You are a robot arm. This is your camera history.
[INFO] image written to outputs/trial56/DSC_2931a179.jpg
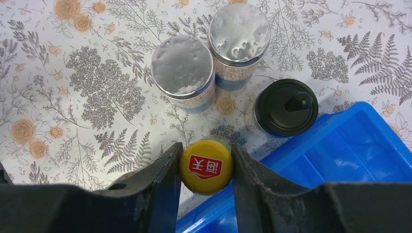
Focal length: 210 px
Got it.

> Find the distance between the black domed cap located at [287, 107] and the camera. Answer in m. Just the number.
0.211
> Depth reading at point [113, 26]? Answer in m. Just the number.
0.351
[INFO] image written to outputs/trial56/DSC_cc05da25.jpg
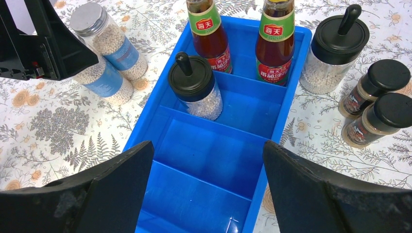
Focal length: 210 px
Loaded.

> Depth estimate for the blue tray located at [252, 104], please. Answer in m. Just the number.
0.367
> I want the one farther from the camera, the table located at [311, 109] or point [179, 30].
point [179, 30]
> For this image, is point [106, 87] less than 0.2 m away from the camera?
no
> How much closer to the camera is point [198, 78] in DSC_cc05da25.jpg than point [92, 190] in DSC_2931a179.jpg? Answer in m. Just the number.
0.048
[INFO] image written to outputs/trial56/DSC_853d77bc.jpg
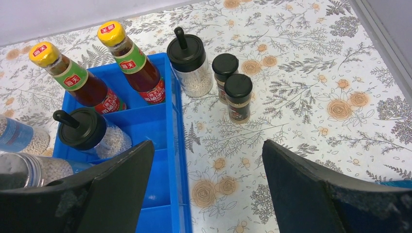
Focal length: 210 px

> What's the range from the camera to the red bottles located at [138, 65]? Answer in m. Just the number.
0.300
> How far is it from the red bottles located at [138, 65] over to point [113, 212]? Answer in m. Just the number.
0.248
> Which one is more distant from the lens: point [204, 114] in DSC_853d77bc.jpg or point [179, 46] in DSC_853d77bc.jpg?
point [204, 114] in DSC_853d77bc.jpg
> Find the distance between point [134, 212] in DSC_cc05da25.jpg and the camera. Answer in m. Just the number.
0.114
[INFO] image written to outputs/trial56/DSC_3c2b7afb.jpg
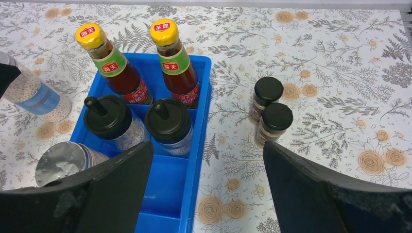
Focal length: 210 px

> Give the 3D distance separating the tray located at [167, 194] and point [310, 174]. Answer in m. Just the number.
0.308
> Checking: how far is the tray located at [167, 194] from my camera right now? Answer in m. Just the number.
0.352
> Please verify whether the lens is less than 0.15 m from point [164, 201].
no
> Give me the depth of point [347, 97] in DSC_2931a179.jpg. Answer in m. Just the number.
0.326
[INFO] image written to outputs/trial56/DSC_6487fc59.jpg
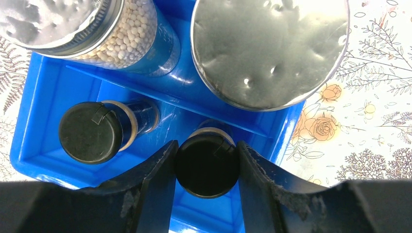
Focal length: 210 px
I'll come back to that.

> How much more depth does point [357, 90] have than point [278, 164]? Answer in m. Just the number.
0.070
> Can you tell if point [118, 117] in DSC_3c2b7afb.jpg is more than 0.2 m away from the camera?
yes
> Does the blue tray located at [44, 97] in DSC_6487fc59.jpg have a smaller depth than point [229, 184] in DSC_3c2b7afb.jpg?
yes
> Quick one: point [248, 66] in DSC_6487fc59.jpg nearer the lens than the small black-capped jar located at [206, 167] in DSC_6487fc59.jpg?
yes
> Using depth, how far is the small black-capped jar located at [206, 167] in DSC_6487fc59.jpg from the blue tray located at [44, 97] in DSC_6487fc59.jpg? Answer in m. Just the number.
0.144
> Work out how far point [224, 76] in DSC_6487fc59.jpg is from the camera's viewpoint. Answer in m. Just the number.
0.077
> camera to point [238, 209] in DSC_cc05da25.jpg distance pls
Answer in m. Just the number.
0.312
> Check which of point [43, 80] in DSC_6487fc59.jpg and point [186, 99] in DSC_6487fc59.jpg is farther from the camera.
point [186, 99] in DSC_6487fc59.jpg
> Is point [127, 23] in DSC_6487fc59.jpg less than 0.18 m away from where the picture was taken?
yes
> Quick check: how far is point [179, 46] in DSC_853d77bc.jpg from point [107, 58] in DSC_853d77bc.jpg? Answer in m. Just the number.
0.264
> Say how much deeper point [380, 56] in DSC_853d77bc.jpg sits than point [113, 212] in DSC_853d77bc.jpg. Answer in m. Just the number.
0.311
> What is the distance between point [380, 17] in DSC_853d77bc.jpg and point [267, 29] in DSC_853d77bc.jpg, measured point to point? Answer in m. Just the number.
0.233
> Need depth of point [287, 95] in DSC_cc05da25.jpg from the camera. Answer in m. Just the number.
0.274
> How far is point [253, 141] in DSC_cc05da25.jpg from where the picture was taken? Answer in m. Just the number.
0.317
